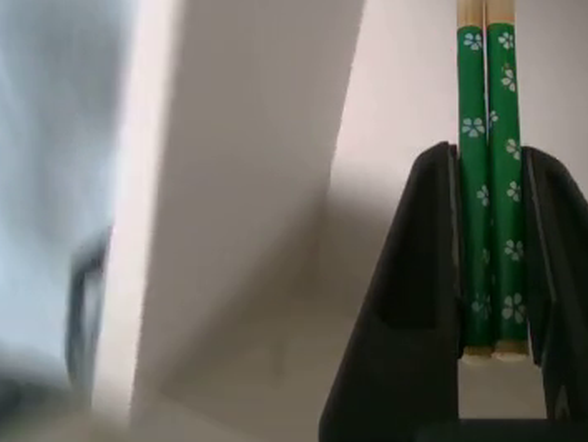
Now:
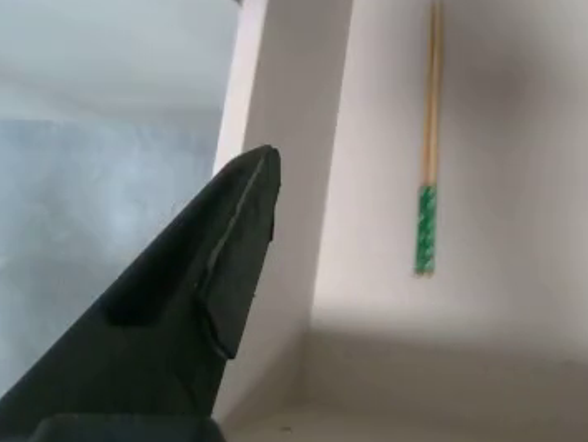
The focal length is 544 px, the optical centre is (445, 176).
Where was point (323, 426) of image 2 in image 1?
[326, 356]
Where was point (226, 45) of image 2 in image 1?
out of view
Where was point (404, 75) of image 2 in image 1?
out of view
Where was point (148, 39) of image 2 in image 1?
out of view
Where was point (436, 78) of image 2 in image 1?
out of view
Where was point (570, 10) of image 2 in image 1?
out of view
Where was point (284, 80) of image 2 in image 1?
out of view
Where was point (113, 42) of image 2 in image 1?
out of view
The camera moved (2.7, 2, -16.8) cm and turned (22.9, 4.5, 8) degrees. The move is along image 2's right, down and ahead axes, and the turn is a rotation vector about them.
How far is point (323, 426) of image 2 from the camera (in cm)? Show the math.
In image 1: (326, 356)
Lens distortion: small
Without the rotation = (326, 356) rotated by (-22.9, -4.5, -8) degrees = (293, 686)
Disparity in y = 686 - 426 = 260 px
Pixels from centre = 686 - 176 = 510 px
Depth = (focal length * move down - pixels from centre * move ahead) / disparity = (544 * 2 - 510 * (-16.8)) / 260 = (1088 - (-8568)) / 260 = 9656 / 260 = 37.1 cm
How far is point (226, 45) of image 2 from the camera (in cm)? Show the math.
In image 1: out of view, so can't triangulate
Depth ~ 41.5 cm
